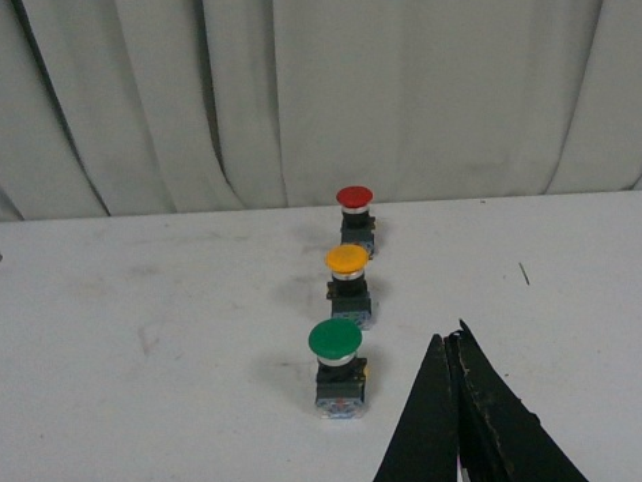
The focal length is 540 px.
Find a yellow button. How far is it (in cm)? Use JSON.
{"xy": [348, 258], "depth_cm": 46.6}
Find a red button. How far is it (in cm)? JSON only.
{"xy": [354, 196], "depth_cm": 55.9}
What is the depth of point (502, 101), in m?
0.61
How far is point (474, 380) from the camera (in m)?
0.08
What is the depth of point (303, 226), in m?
0.65
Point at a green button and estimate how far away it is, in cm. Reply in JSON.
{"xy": [336, 338], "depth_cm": 38.5}
